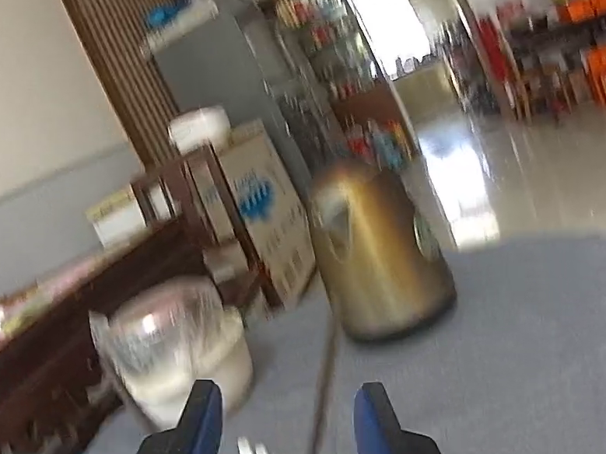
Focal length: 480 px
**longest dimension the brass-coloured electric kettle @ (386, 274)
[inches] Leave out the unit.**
8

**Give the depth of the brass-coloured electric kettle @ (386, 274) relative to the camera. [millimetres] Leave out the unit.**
506

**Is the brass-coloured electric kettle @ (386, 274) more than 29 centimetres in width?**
no

